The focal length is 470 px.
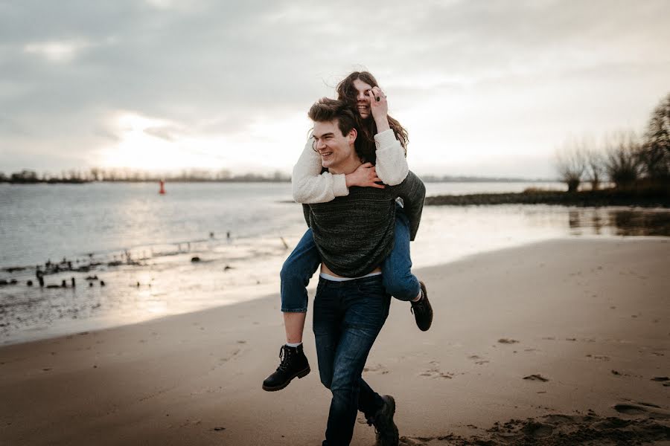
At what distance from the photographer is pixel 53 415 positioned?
12.8 ft

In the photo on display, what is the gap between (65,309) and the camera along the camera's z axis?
8.73 m

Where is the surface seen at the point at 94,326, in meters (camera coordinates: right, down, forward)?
(-3.71, 1.61, 7.28)

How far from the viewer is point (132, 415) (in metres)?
3.85

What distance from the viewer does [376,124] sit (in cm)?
256

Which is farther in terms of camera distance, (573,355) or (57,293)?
(57,293)

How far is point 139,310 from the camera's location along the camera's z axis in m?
8.32

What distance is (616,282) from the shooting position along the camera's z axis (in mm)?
7848

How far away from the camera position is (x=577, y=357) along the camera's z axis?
14.9 feet

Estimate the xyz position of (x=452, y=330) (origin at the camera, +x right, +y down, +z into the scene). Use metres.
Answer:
(1.43, 1.31, 5.73)

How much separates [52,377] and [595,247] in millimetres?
12472

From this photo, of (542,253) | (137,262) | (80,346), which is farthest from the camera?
(137,262)

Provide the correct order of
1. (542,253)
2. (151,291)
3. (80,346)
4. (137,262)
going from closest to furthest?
(80,346)
(151,291)
(542,253)
(137,262)

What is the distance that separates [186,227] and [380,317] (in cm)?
2946

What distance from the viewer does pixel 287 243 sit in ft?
64.7

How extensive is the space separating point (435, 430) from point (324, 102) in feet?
7.86

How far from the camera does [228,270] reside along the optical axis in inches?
492

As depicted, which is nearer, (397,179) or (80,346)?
(397,179)

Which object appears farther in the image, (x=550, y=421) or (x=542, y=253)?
(x=542, y=253)

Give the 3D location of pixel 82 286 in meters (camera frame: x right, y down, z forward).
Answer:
(-5.95, 1.50, 11.07)

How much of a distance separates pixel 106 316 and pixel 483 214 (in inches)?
1100

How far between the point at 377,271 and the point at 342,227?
33 centimetres

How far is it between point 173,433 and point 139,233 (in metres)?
25.9
